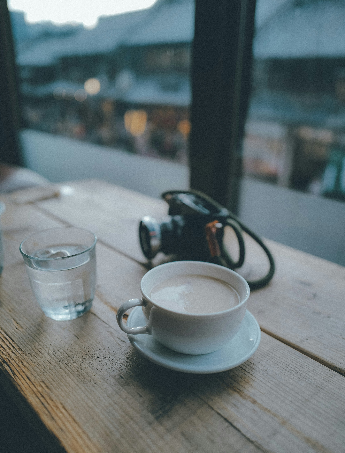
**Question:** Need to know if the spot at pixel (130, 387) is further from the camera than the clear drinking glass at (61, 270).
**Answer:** No

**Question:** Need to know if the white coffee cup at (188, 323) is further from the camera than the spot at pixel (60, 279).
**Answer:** No

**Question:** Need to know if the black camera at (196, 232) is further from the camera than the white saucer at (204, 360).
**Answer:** Yes

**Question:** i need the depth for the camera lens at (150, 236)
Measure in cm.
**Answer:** 59.6 cm

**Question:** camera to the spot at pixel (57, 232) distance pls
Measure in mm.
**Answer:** 542 mm

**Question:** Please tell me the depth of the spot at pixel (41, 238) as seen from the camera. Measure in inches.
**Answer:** 20.9 in

